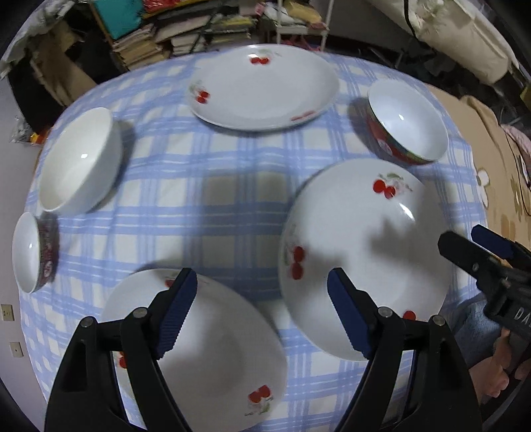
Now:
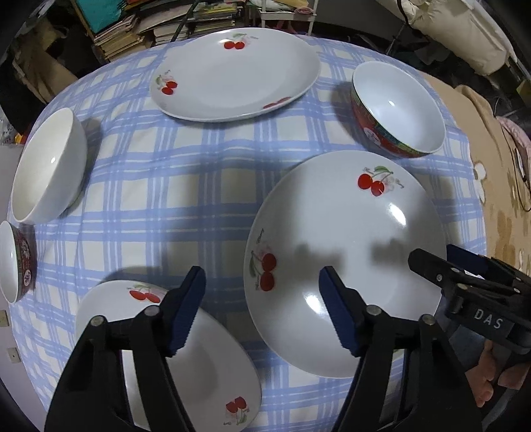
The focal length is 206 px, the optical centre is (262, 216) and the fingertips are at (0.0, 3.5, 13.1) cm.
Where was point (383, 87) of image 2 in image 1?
[394, 103]
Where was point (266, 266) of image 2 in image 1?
[296, 257]
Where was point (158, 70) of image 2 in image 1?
[190, 79]
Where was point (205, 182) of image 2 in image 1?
[241, 183]
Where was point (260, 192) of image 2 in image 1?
[290, 193]
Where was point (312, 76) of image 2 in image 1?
[332, 93]
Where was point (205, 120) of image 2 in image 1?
[239, 128]
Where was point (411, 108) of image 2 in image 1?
[418, 121]
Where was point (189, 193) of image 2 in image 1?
[226, 192]
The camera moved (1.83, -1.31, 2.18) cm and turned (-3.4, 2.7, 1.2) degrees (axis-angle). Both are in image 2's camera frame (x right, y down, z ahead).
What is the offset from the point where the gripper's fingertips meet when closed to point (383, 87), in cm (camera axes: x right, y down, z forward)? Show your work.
Same point in image 1: (394, 103)
Lens distortion: too large to triangulate
Depth by eye ≈ 16.6 cm
Right of the camera ≈ 13.5 cm
Down from the camera ≈ -14.4 cm
Offset = (right, down, depth) − fingertips = (13.5, -14.4, 16.6) − (0.0, 3.5, 13.1) = (13.5, -17.9, 3.5) cm
Between the fingers? no
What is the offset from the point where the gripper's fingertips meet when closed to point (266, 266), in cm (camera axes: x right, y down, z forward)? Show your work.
Same point in image 1: (296, 257)
Lens distortion: small
Without the rotation = (296, 257) rotated by (3.4, -2.7, -1.2) degrees = (287, 244)
Shift in y = 244 − 266 = -22 px
Pixels from centre = 244 − 216 = 28 px
Depth = (focal length × move down − pixels from centre × move ahead) ÷ shift = (206 × (-1.31) − 28 × 2.18) ÷ (-22) = (-269.86 − 61.04) ÷ (-22) = -330.9 ÷ (-22) = 15.0 cm
Right of the camera = (x − centre x) × depth ÷ focal length = (266 − 262) × 15.0 ÷ 206 = 0.3 cm
Down from the camera = (y − centre y) × depth ÷ focal length = (266 − 216) × 15.0 ÷ 206 = 3.6 cm
Offset = (right, down, depth) − fingertips = (0.3, 3.6, 15.0) − (0.0, 3.5, 13.1) = (0.3, 0.1, 1.9) cm
Between the fingers? no
